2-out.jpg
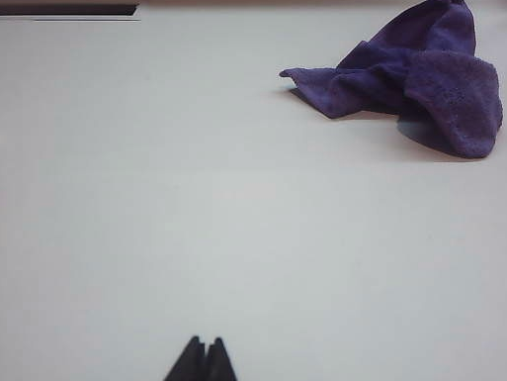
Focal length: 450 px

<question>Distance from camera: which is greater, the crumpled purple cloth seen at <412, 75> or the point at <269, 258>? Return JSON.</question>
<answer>{"value": "crumpled purple cloth seen at <412, 75>"}</answer>
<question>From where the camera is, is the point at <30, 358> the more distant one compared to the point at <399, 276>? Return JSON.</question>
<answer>{"value": false}</answer>
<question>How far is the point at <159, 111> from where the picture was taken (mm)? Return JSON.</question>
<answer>{"value_mm": 407}</answer>
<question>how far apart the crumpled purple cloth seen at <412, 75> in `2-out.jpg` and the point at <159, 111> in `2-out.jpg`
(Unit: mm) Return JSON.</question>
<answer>{"value_mm": 218}</answer>
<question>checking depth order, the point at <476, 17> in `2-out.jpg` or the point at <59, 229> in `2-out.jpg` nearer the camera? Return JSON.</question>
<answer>{"value": "point at <59, 229> in `2-out.jpg`"}</answer>
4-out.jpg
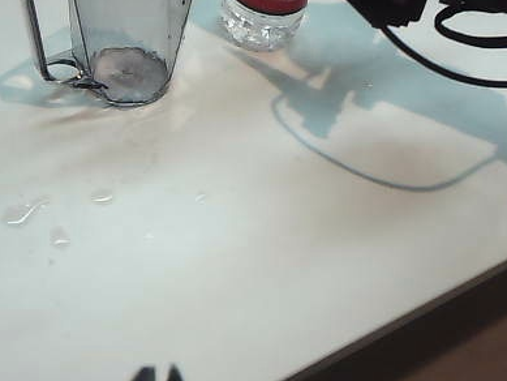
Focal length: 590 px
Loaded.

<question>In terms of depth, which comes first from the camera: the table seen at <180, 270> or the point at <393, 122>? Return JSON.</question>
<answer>{"value": "table seen at <180, 270>"}</answer>
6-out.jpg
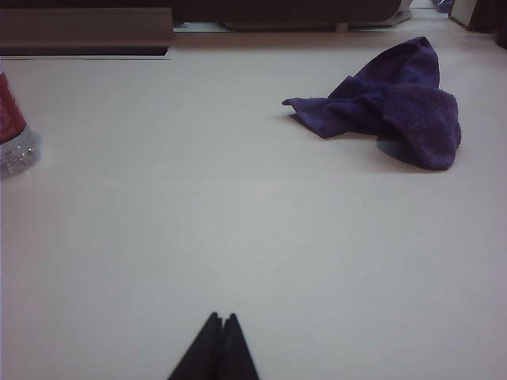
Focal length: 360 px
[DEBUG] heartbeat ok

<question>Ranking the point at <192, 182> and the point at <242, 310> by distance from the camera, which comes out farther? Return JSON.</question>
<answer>{"value": "point at <192, 182>"}</answer>
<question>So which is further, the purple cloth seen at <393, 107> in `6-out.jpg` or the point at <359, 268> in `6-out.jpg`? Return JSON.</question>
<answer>{"value": "purple cloth seen at <393, 107> in `6-out.jpg`"}</answer>
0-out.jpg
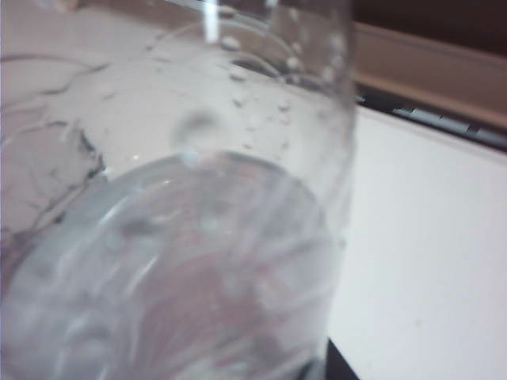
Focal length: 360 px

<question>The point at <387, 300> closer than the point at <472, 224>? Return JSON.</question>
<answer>{"value": true}</answer>
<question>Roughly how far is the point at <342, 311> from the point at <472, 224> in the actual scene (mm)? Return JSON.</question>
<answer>{"value_mm": 129}</answer>
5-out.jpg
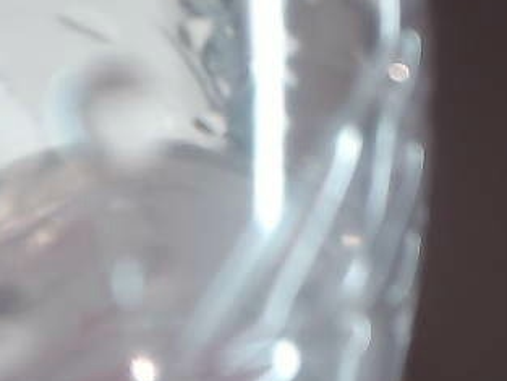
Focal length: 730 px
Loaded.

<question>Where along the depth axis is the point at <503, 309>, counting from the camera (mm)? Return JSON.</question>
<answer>{"value_mm": 490}</answer>
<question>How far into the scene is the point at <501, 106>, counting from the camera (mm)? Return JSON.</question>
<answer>{"value_mm": 443}</answer>
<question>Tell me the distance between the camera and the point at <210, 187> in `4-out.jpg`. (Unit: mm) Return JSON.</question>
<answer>{"value_mm": 371}</answer>
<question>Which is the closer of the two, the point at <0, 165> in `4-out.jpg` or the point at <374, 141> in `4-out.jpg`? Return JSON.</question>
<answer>{"value": "point at <0, 165> in `4-out.jpg`"}</answer>
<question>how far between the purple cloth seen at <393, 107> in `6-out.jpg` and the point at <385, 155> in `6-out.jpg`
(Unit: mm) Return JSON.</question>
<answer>{"value_mm": 50}</answer>
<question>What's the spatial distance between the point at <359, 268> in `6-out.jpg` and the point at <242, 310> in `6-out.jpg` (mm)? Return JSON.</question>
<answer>{"value_mm": 89}</answer>
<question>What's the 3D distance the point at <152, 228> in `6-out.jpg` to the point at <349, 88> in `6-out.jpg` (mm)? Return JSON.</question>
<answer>{"value_mm": 293}</answer>
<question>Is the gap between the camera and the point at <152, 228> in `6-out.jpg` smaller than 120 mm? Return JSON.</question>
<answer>{"value": false}</answer>
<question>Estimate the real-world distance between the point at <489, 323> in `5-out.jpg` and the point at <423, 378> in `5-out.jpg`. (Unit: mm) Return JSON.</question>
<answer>{"value_mm": 73}</answer>
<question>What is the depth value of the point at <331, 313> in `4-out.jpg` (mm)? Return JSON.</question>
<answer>{"value_mm": 336}</answer>
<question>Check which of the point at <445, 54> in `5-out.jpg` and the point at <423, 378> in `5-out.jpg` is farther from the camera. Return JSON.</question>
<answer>{"value": "point at <423, 378> in `5-out.jpg`"}</answer>
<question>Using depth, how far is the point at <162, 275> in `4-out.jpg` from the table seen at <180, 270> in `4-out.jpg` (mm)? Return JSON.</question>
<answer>{"value_mm": 11}</answer>
